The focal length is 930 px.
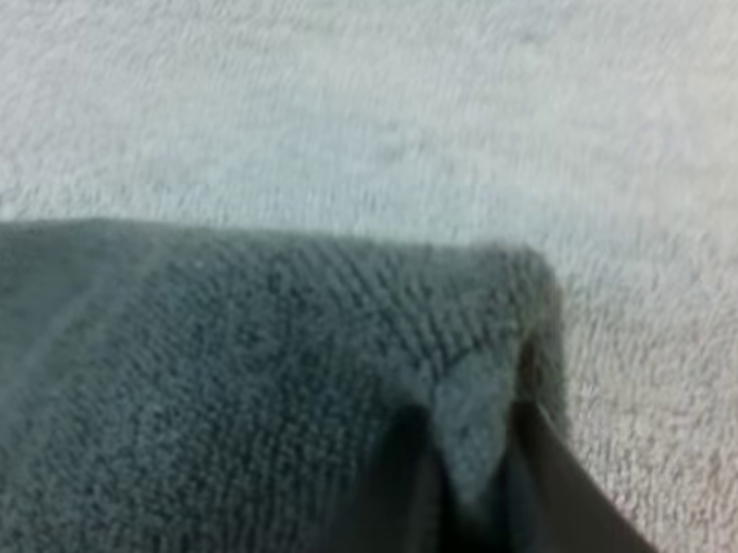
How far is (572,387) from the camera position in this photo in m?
0.214

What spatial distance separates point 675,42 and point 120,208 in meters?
0.152

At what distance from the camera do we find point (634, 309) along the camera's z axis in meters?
0.221

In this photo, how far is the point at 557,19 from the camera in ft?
0.827

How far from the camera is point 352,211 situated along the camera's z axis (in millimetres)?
238

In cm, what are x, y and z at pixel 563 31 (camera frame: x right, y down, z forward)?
(5.2, -6.6, 25.0)

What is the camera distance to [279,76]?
0.835ft

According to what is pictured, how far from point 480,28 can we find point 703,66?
6.0 cm

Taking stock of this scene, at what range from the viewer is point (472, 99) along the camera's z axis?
0.246 m

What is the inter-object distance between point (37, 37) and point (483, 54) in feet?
0.406

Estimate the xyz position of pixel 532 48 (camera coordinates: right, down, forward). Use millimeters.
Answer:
(44, -61, 249)

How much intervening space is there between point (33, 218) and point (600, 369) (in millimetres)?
147

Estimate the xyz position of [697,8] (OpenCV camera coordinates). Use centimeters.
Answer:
(8.8, -7.2, 24.9)

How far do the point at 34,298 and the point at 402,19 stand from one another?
0.397 ft

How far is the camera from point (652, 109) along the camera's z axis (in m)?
0.239

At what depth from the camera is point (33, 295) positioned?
0.692ft

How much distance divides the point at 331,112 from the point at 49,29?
85 mm

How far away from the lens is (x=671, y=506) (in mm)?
204
